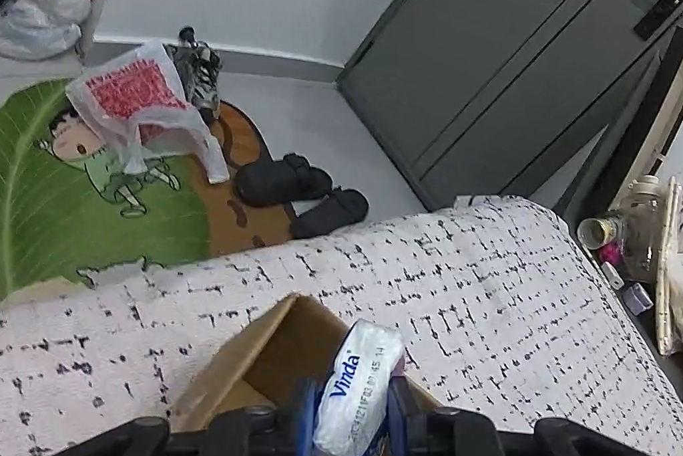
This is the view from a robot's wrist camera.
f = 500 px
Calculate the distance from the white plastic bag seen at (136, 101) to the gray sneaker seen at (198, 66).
24.3 centimetres
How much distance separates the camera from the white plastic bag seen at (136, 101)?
89.7 centimetres
